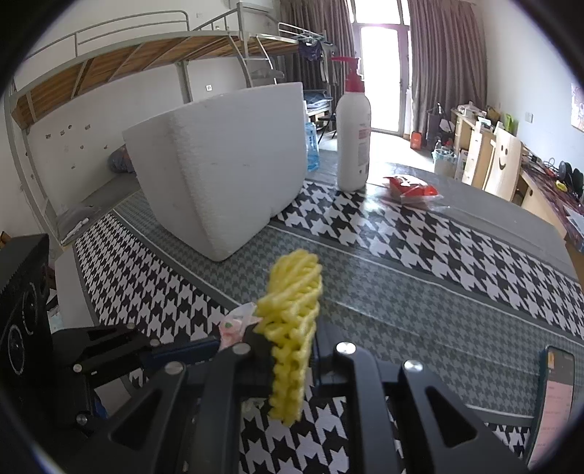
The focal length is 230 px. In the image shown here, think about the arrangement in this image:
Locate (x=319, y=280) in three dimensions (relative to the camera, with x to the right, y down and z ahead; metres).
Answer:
(0.013, 0.015, 0.103)

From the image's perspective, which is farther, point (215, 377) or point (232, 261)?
point (232, 261)

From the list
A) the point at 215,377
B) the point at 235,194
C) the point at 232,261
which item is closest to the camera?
the point at 215,377

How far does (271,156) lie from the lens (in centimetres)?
22.6

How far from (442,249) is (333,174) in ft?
0.721

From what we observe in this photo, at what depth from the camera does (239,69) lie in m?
2.372

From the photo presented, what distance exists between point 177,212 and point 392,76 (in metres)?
3.826

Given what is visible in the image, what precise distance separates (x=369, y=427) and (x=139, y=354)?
128mm

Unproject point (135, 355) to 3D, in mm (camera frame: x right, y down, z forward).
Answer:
(-94, 64, 98)

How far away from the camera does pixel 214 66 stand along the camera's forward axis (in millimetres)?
2026

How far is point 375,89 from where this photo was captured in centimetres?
272.5

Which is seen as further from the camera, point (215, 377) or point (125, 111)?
point (125, 111)

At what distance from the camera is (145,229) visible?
11.65 inches

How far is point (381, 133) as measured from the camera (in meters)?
3.150

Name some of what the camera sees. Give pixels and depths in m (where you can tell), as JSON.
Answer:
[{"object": "red snack packet", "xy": [412, 190], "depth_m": 0.263}, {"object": "net", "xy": [292, 321]}, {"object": "large white foam box", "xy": [226, 164], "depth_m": 0.183}, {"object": "phone", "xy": [554, 401]}]

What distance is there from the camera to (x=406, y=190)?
0.881 ft

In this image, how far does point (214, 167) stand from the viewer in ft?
0.566

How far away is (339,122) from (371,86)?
3.667m
